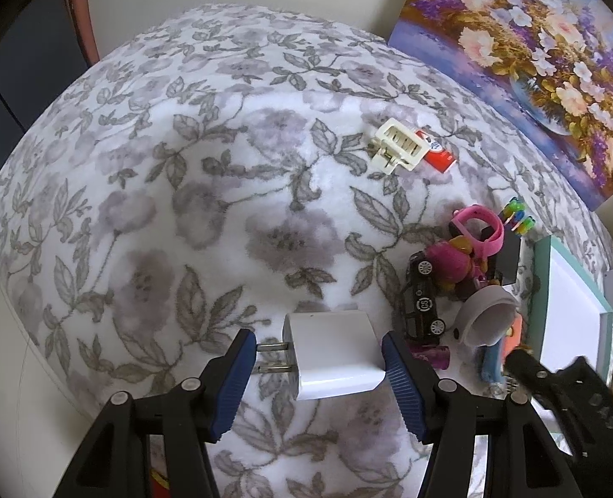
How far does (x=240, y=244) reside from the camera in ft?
0.633

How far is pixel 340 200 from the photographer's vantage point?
0.217 m

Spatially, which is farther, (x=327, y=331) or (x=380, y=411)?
(x=380, y=411)

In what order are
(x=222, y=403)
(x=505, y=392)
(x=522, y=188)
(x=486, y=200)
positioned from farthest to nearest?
(x=522, y=188)
(x=486, y=200)
(x=505, y=392)
(x=222, y=403)

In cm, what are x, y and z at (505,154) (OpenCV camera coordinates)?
(28.2, -14.2, 27.2)

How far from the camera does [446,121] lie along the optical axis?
266mm

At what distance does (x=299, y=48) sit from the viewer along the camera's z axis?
310mm

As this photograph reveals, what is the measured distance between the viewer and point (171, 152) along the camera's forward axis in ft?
0.709

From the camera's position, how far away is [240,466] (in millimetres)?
132

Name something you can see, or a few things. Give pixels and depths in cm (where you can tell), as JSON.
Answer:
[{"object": "red packet", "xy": [438, 154], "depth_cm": 23.6}, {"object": "flower painting", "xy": [544, 53]}, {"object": "floral blanket", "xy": [227, 200], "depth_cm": 20.4}, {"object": "tray", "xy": [573, 306]}, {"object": "black toy car", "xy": [421, 306], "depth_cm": 16.5}, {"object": "white plug charger", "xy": [333, 356], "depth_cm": 10.1}]

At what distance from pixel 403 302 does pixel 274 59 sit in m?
0.347

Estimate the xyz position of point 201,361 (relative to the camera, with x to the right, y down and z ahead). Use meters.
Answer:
(-0.075, 0.078, 0.160)

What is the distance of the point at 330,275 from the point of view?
19.3 centimetres

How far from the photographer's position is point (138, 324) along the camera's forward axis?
0.161 metres

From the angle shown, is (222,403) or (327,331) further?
(327,331)

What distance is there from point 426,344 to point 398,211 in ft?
0.388

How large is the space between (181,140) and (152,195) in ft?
0.217

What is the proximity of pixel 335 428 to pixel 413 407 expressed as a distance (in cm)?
11.7
